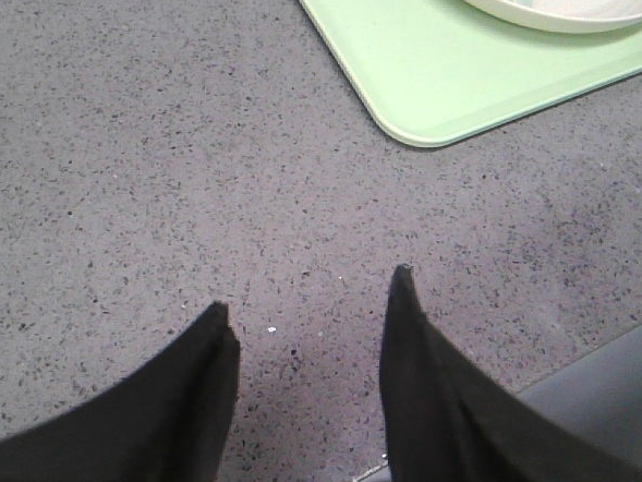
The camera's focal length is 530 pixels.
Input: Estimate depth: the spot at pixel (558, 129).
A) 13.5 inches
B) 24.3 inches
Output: A) 13.5 inches
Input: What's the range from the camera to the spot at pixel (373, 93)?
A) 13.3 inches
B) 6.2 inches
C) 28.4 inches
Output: A) 13.3 inches
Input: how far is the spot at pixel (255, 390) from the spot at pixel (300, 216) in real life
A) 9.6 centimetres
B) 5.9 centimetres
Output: A) 9.6 centimetres
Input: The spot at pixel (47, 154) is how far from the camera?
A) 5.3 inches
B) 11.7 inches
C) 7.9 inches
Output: B) 11.7 inches
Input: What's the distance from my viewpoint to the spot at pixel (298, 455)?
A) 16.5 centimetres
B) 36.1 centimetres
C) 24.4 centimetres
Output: C) 24.4 centimetres
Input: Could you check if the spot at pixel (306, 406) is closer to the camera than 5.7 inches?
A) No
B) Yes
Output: A) No
